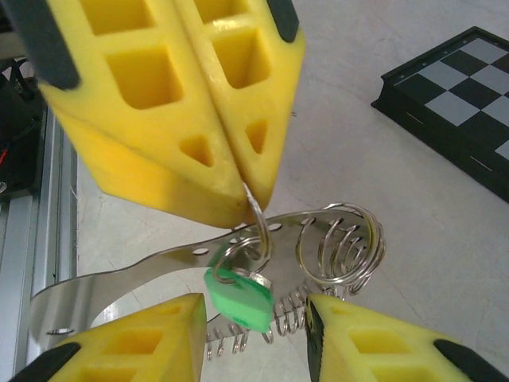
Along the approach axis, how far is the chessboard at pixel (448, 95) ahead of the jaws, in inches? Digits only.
11.0
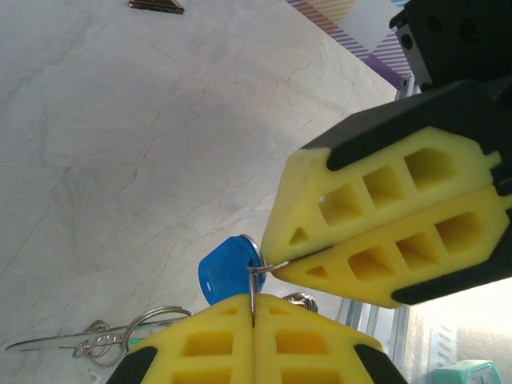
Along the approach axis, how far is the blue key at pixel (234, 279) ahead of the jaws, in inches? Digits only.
0.6
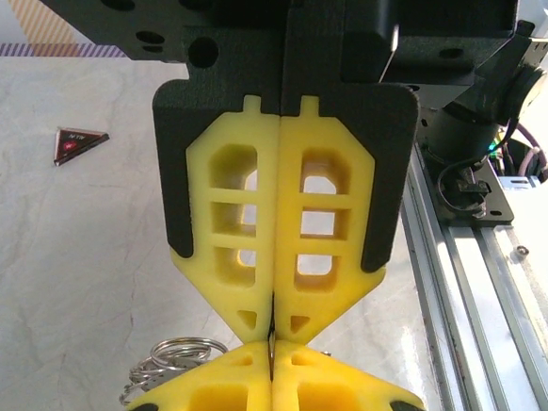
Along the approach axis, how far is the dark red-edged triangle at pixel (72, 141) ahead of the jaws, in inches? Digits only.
14.6
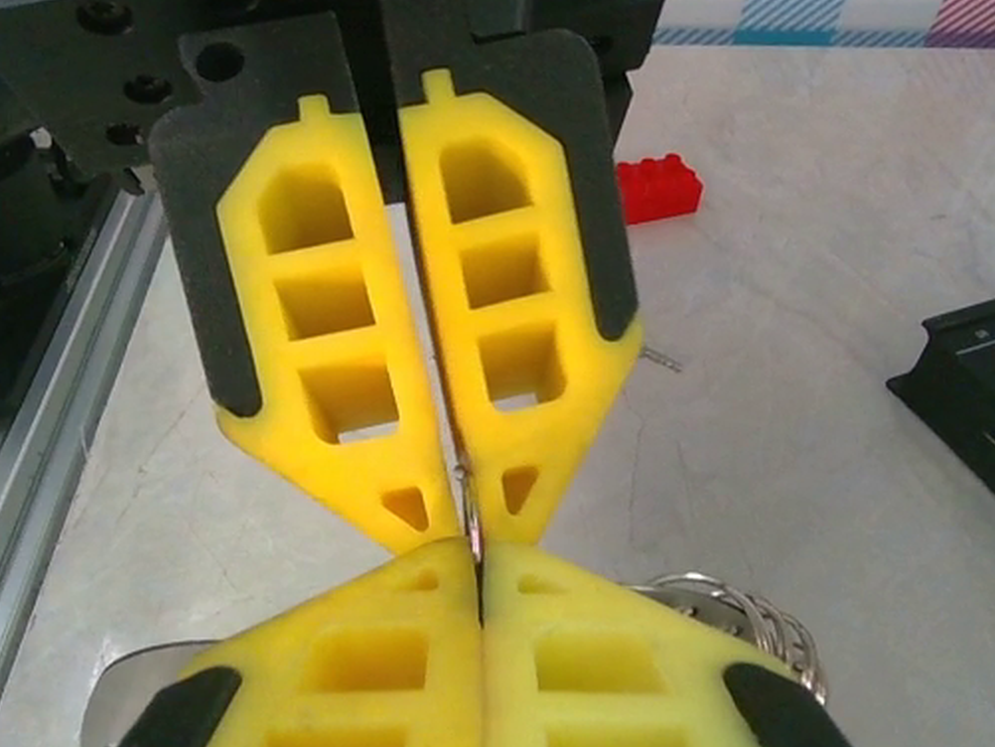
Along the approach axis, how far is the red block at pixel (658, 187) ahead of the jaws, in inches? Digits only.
13.9
